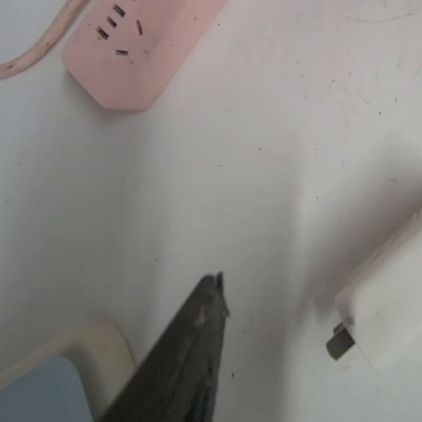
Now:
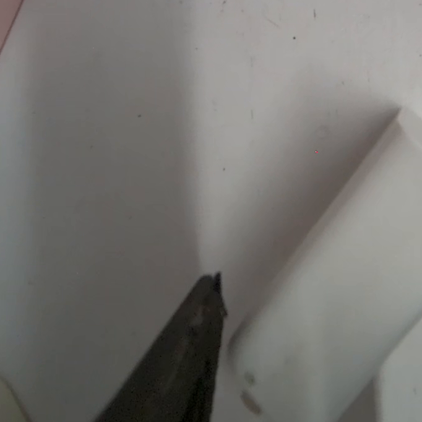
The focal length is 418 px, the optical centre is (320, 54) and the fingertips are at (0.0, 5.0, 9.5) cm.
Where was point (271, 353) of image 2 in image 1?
[366, 307]
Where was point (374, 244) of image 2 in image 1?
[419, 268]
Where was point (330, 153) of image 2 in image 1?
[396, 198]
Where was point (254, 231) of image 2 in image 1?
[334, 245]
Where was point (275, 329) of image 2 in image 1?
[369, 294]
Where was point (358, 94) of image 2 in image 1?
[420, 159]
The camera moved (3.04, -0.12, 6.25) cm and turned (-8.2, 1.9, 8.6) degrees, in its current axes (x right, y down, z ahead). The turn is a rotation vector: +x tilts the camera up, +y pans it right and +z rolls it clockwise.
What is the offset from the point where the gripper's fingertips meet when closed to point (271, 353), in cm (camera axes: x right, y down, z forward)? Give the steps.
Match in image 1: (366, 307)
Lens distortion: small
With the camera's turn undone = (366, 307) rotated by (8.2, -1.9, -8.6) degrees = (380, 223)
Disparity in y = 223 - 353 = -130 px
Pixels from centre = 223 - 54 = 169 px
Depth = (focal length * move down - pixels from centre * move ahead) / disparity = (418 * (-0.12) - 169 * 6.25) / (-130) = (-50.16 - 1056.25) / (-130) = -1106.41 / (-130) = 8.5 cm
Right of the camera ≈ -1.0 cm
Down from the camera ≈ 5.7 cm
From the fingertips = (right, down, depth) - fingertips = (-1.0, 5.7, 8.5) - (0.0, 5.0, 9.5) = (-1.0, 0.7, -1.0) cm
If I closed now, would that point be between the fingertips? yes
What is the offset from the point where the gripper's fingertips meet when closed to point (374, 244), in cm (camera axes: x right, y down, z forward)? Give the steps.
Match in image 1: (419, 268)
Lens distortion: small, but non-square pixels can throw off triangulation
Estimated depth ≈ 8.6 cm
Right of the camera ≈ 1.1 cm
Down from the camera ≈ 3.7 cm
From the fingertips = (right, down, depth) - fingertips = (1.1, 3.7, 8.6) - (0.0, 5.0, 9.5) = (1.1, -1.3, -0.9) cm
If I closed now, would that point be between the fingertips? maybe
